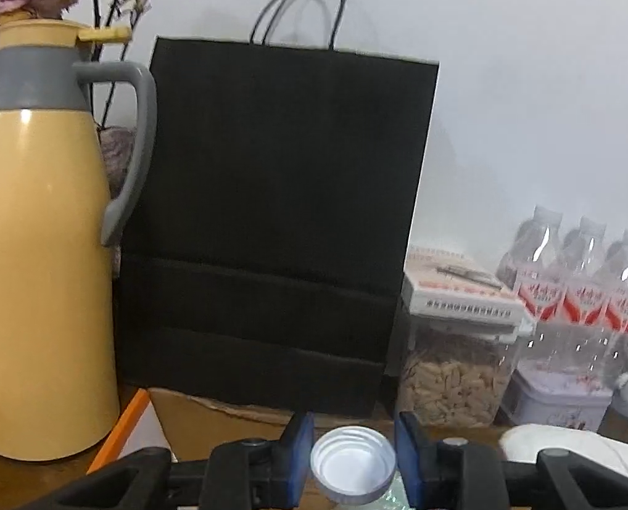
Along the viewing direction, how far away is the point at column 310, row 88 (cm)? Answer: ~37.2 centimetres
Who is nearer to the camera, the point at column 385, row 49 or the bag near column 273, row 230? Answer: the bag near column 273, row 230
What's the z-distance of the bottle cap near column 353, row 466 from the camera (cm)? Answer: ~12.7 centimetres
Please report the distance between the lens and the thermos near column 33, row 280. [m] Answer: ~0.264 metres
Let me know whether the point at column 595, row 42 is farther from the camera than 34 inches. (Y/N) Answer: N
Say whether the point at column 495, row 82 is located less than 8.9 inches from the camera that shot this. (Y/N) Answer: N
